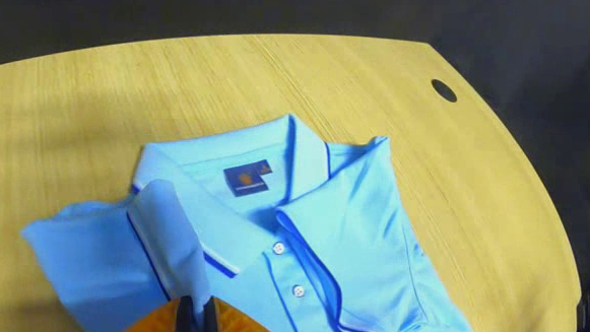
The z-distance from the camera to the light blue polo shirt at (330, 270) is 0.221 metres.
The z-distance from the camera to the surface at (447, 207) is 0.331 metres.
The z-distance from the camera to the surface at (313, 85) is 0.370 metres.
